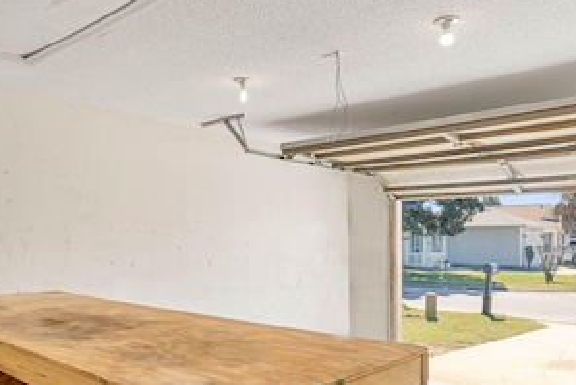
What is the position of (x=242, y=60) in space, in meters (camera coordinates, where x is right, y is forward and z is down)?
(-0.28, 2.92, -0.73)

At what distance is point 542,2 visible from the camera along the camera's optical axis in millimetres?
2319

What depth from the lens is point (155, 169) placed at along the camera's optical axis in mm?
4155

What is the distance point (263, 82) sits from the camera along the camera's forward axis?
10.9 ft

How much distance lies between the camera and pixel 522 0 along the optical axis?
2.30 metres

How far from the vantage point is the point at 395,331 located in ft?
19.8

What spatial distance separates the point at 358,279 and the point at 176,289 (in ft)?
8.69

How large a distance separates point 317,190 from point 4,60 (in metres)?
3.78

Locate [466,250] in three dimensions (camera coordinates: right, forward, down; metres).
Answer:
(6.31, 19.15, 2.18)

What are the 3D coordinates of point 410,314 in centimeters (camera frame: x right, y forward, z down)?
(256, 1116, 266)

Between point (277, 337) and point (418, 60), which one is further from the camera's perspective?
point (418, 60)

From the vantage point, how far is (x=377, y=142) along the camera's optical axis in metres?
3.86

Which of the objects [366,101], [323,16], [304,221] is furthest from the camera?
[304,221]

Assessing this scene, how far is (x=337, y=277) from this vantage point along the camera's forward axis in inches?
239

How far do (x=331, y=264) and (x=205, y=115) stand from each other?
105 inches

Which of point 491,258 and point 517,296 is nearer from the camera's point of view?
point 517,296

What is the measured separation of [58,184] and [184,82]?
1177mm

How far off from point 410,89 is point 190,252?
221cm

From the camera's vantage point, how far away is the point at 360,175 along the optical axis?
20.0 ft

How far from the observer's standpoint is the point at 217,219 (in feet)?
15.4

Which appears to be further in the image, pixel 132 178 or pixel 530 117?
pixel 132 178

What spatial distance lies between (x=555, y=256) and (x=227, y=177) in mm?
14385

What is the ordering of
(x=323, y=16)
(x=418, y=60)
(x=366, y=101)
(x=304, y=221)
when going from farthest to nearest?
(x=304, y=221) → (x=366, y=101) → (x=418, y=60) → (x=323, y=16)
